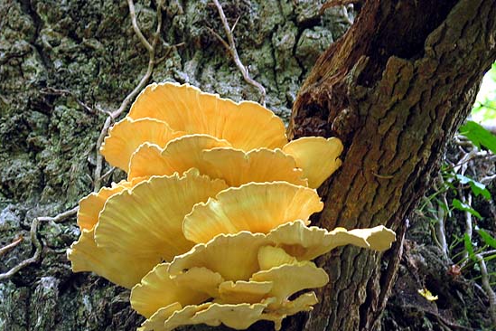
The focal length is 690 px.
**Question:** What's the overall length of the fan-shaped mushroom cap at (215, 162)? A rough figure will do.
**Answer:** 192 mm

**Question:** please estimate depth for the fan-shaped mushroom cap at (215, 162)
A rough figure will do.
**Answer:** 785 mm

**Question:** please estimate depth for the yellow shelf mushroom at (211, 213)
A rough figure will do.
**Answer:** 746 mm

